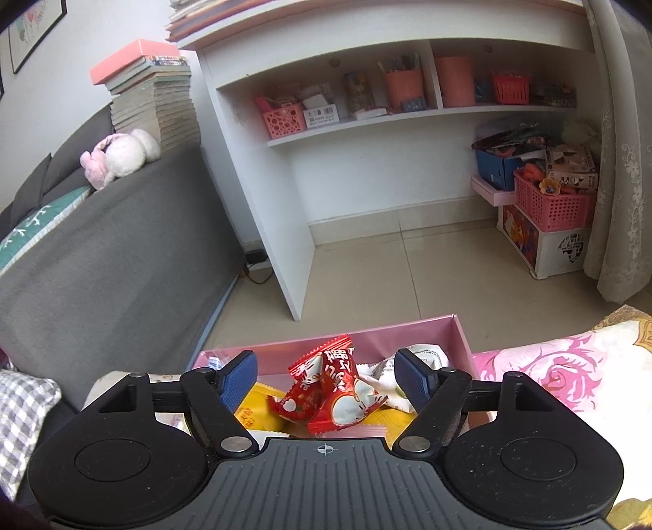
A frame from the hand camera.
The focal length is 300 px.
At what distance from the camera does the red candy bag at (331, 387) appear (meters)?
0.179

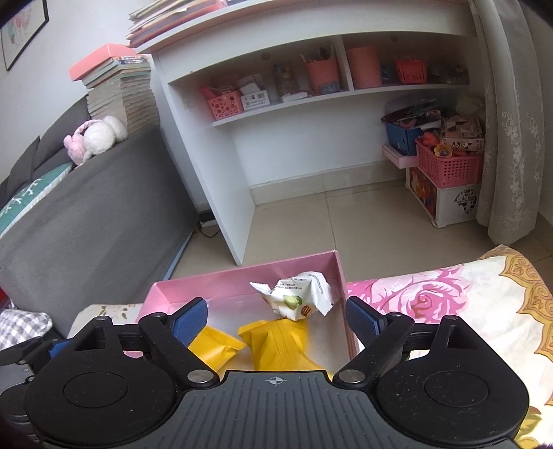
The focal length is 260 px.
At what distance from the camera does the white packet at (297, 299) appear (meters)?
0.248

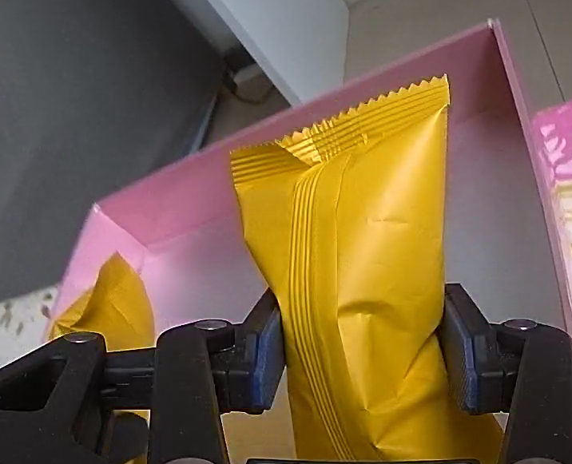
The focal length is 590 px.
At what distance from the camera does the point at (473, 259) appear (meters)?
0.217

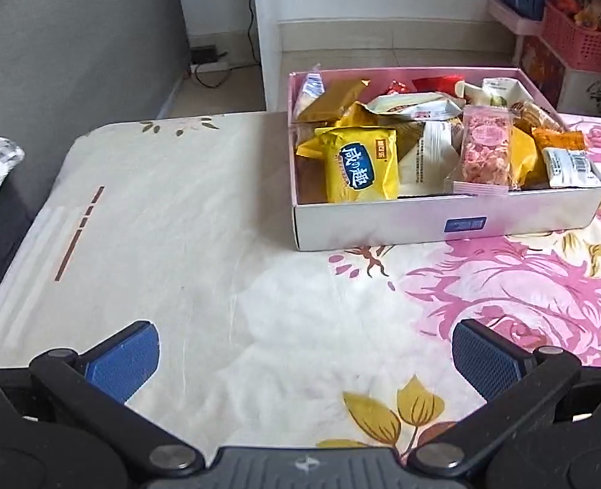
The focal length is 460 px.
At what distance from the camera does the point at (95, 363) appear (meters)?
0.100

